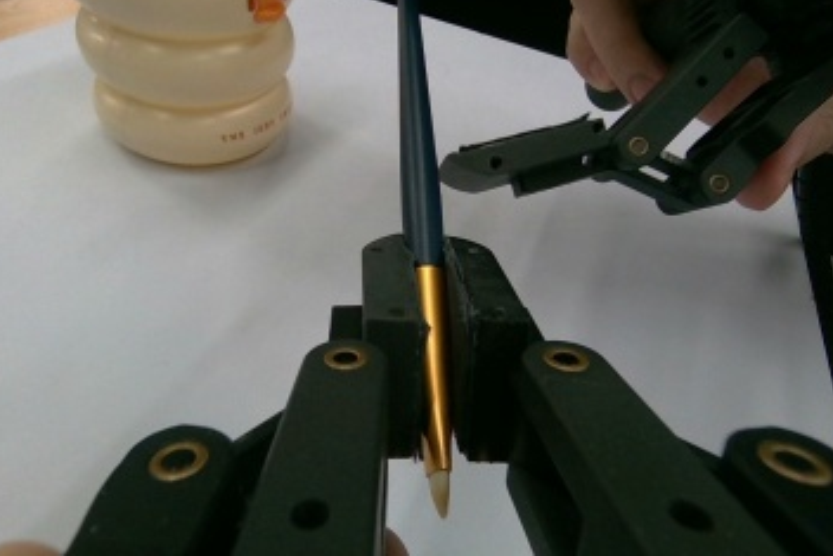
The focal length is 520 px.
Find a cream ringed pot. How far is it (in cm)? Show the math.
Location: (188, 83)
Edge pixels: (95, 78), (287, 78)
Span in the image = 287 - 95 = 192 px
Real span ≈ 8.9 cm
Distance = focal length · real span / span in the image = 520 · 8.9 / 192 = 24.1 cm
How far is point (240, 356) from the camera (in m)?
0.194
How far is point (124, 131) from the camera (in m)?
0.253
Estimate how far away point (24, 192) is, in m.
0.238
